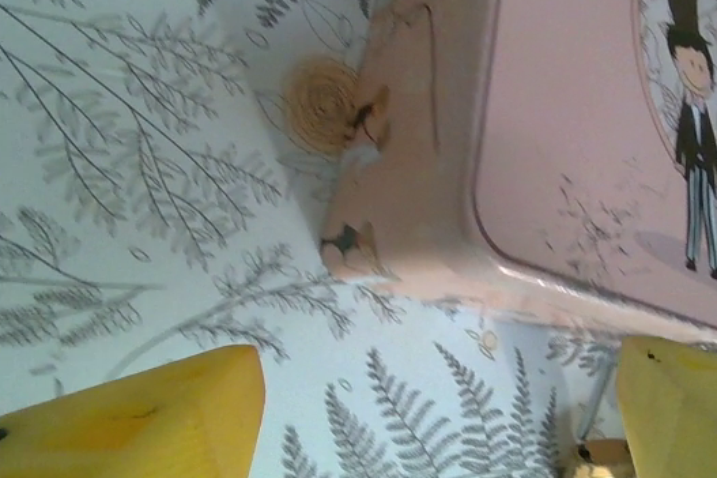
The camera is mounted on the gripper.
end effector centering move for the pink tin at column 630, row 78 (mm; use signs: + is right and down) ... 63, -25
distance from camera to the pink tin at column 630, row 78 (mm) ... 172
